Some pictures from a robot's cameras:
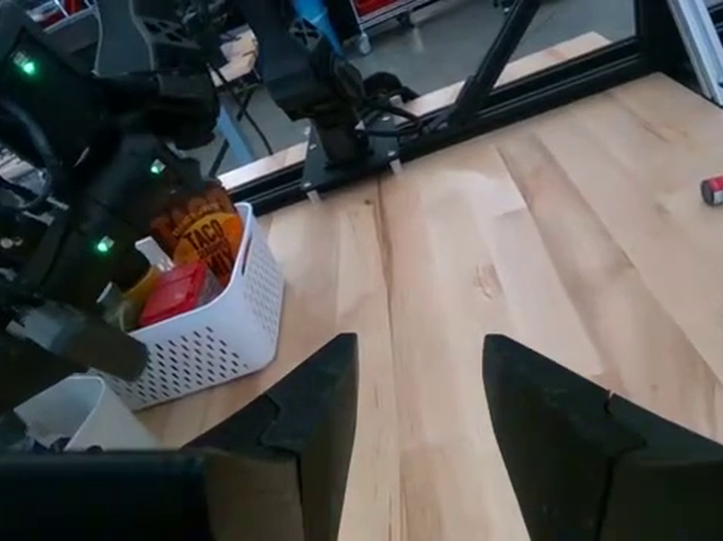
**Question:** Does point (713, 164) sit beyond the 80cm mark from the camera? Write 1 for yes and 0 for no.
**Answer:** 0

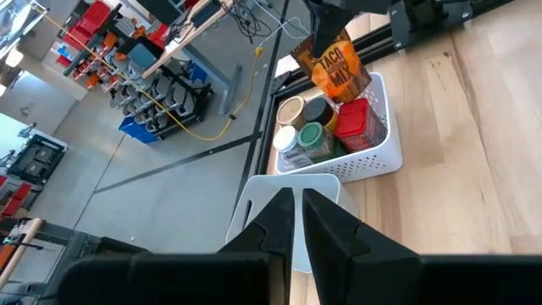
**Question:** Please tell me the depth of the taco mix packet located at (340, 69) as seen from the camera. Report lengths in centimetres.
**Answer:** Somewhere near 38.6cm.

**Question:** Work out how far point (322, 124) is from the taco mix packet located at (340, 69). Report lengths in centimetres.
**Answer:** Approximately 8.5cm.

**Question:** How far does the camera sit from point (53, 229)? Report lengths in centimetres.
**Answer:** Looks like 212.2cm.

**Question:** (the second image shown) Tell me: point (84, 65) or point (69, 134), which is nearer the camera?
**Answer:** The closer one is point (84, 65).

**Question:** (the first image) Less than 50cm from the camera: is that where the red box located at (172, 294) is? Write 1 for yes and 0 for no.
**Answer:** 1

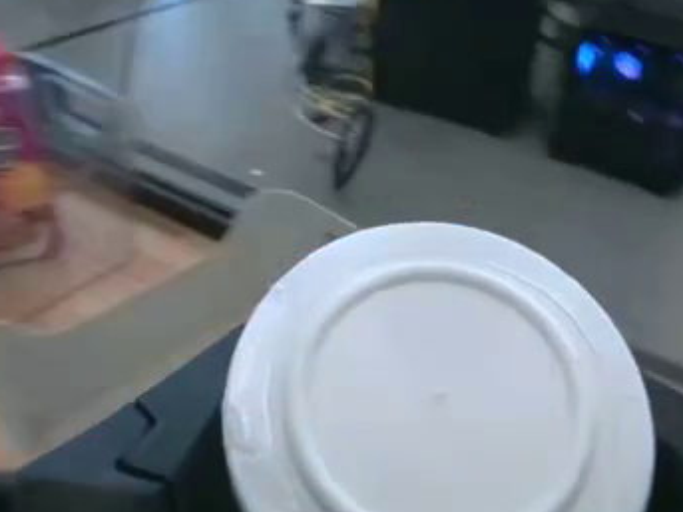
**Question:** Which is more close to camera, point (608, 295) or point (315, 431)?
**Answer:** Point (315, 431) is the nearer one.

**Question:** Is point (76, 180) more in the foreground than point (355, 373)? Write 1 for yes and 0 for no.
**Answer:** 0

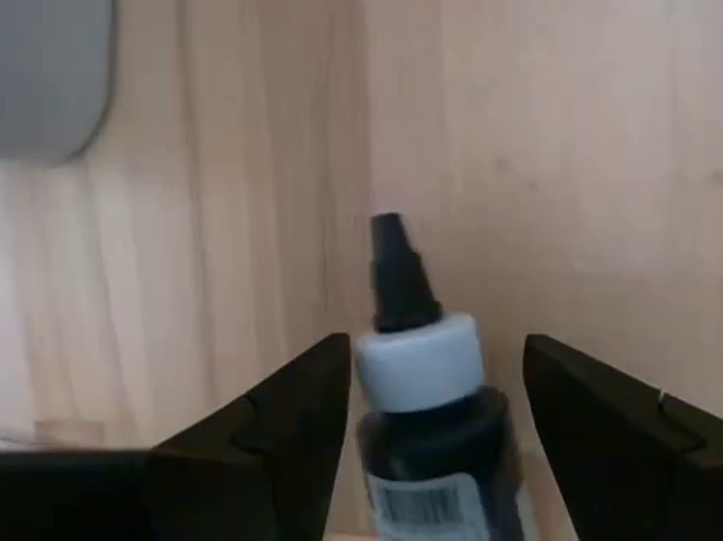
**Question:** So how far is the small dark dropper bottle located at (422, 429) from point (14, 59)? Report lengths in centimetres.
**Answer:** Approximately 11.8cm.

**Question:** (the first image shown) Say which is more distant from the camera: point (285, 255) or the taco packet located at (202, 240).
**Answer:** The more distant is point (285, 255).

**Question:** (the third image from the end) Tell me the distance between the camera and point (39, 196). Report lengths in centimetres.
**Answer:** 564.8cm or so.

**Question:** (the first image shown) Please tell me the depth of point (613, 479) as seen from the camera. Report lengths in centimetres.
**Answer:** The camera is 5.6cm from point (613, 479).

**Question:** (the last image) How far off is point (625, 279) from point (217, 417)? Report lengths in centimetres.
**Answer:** 8.9cm

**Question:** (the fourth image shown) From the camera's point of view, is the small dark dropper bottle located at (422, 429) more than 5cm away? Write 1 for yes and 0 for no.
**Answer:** 1

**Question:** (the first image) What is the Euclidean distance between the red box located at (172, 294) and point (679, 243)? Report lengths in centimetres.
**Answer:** About 38.0cm, straight-line.

